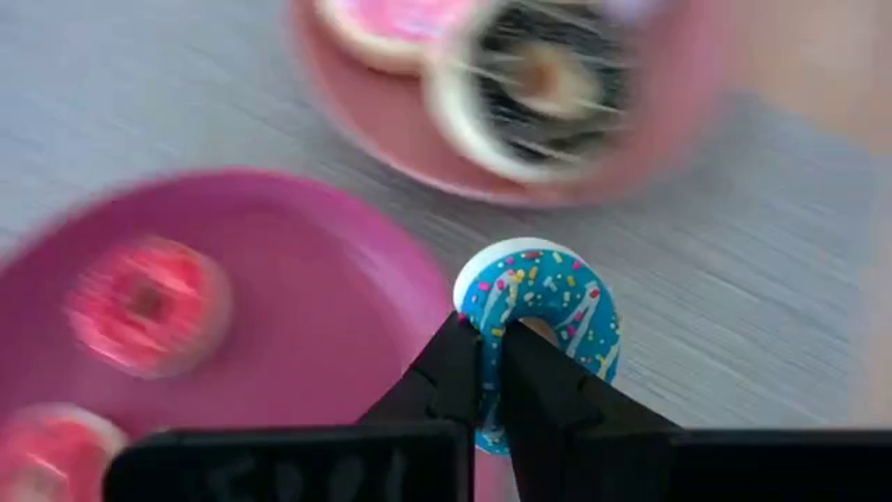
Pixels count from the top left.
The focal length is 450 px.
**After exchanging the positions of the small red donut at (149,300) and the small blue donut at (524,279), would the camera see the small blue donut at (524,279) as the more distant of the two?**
Yes

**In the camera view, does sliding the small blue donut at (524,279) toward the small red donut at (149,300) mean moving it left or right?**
Left

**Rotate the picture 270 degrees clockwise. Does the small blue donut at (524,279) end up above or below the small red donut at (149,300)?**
Above

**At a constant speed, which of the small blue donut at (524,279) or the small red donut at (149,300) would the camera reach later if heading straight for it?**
The small red donut

